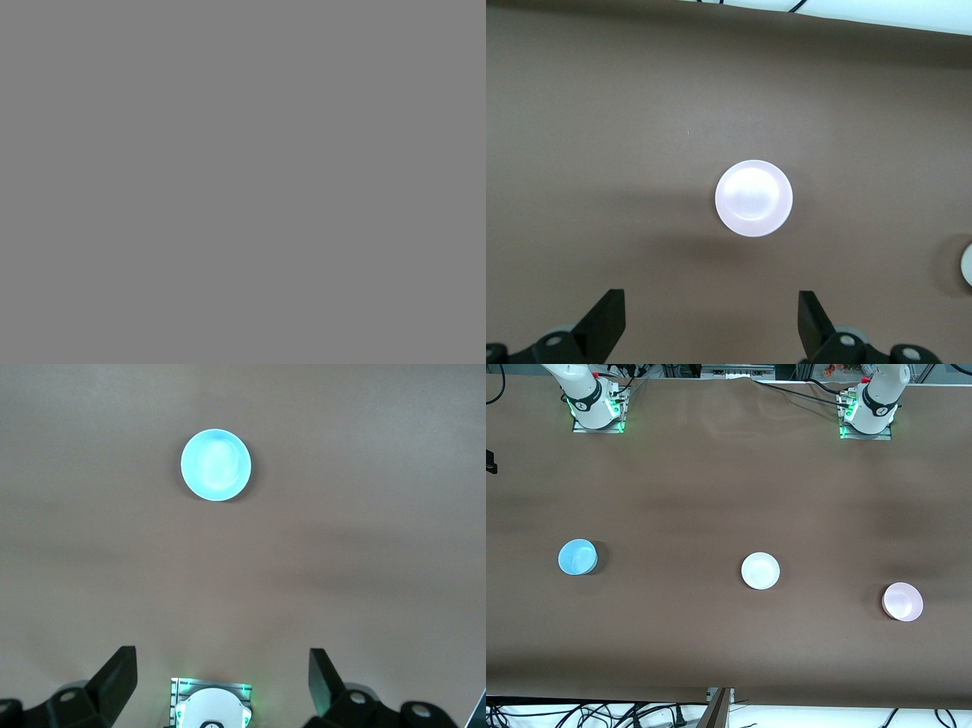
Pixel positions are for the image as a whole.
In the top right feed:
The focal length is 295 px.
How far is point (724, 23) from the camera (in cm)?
47.2
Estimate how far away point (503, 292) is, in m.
0.489
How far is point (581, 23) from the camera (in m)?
0.461
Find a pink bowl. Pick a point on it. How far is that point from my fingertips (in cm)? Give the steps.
Where the fingertips would meet: pixel (712, 296), depth ~ 16.4 cm
Pink bowl: pixel (755, 198), depth ~ 49.5 cm
Forward = object depth - fingertip depth = 49.5 - 16.4 = 33.1 cm
Right of the fingertips ~ 5.0 cm
Down from the fingertips ~ -3.9 cm
Distance = sqrt(forward**2 + right**2 + down**2) = sqrt(33.1**2 + 5.0**2 + (-3.9)**2) = 33.7 cm
